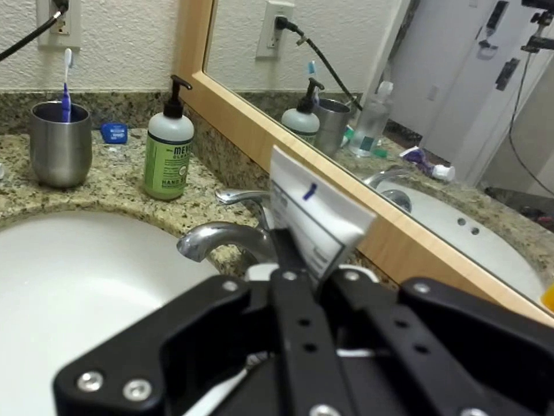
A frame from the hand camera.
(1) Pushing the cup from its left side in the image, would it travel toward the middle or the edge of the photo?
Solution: The middle
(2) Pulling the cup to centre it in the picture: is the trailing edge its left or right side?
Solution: Left
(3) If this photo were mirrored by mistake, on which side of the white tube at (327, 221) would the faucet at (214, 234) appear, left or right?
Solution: Right
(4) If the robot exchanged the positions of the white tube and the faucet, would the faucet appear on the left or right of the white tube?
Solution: Right
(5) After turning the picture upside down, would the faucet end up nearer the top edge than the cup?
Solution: Yes
